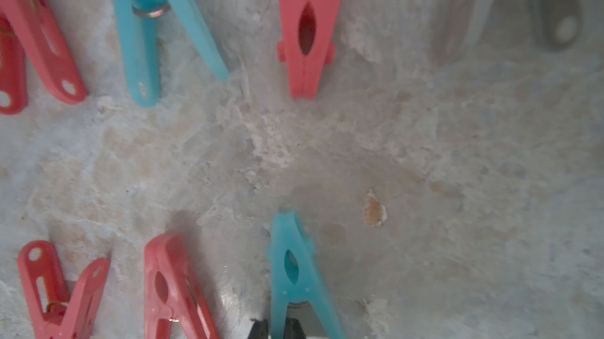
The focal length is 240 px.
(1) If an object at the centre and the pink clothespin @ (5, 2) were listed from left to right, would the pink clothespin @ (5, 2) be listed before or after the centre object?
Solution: Before
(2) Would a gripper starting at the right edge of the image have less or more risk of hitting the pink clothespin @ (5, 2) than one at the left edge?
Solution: Less
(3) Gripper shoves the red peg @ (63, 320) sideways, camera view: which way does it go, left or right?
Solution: Left
